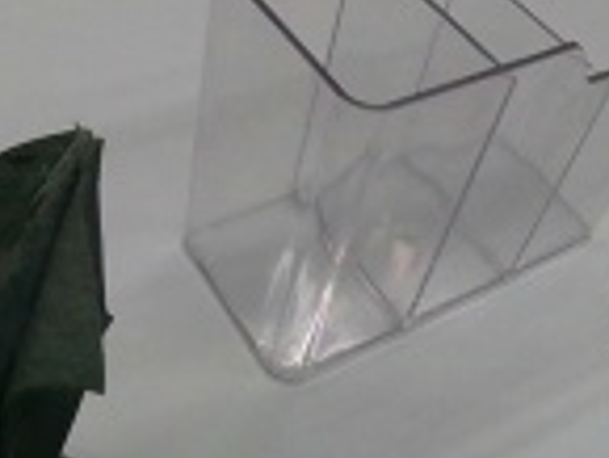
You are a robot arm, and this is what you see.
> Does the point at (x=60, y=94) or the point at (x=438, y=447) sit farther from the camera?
The point at (x=60, y=94)
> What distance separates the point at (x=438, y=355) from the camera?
~10.5 inches
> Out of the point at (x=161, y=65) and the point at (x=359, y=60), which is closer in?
The point at (x=359, y=60)
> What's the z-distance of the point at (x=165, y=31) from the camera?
~13.3 inches
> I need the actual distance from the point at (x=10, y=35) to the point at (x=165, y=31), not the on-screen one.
~2.2 inches
